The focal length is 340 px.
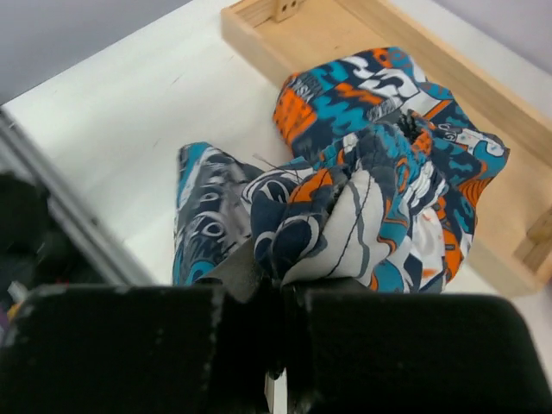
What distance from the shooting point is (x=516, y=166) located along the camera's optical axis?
0.476m

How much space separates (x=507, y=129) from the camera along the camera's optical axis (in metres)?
0.504

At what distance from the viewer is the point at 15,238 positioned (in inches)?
11.87

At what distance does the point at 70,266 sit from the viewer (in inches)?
13.69

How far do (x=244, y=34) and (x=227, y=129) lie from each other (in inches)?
5.36

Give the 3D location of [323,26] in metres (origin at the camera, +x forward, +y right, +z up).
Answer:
(0.519, 0.064, 0.281)

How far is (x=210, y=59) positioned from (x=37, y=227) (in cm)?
32.2

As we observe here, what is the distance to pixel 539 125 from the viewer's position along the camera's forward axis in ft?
1.553

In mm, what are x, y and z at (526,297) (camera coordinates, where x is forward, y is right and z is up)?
(386, 281, -102)

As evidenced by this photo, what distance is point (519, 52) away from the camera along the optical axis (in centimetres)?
58.9

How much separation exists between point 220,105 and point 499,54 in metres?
0.502

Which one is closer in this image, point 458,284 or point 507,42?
point 458,284

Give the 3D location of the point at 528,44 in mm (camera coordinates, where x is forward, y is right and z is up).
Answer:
(573, 419, 280)

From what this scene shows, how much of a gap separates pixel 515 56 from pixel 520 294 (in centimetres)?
44.5

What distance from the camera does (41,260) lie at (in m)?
0.315

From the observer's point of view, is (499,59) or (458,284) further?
(499,59)

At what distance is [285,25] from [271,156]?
0.231 meters

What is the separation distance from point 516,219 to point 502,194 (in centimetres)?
3.8

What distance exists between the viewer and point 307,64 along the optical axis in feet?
1.572

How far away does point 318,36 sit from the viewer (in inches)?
19.99

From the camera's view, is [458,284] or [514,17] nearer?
[458,284]
